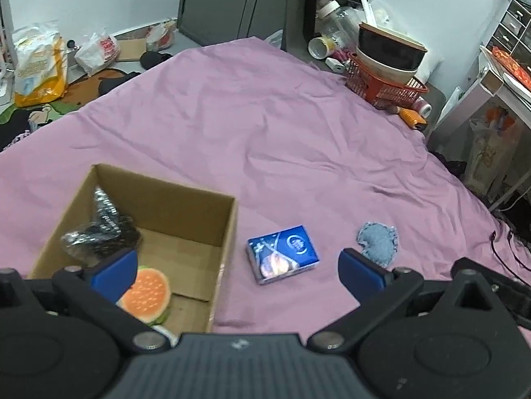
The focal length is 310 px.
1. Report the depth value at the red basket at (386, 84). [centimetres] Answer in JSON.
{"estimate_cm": 57.7}
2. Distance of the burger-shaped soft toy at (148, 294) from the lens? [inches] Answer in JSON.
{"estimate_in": 10.7}
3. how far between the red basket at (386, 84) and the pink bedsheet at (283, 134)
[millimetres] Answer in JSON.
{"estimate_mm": 282}
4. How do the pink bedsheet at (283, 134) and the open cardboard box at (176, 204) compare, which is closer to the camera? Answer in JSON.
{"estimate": "open cardboard box"}
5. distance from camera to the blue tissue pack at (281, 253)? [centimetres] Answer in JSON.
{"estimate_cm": 33.5}
